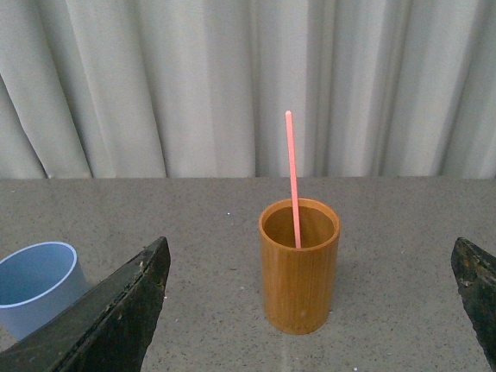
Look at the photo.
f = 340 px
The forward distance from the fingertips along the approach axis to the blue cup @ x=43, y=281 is 18 cm.
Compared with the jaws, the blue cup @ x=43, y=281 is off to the left.
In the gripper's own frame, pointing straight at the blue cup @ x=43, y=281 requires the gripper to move down.
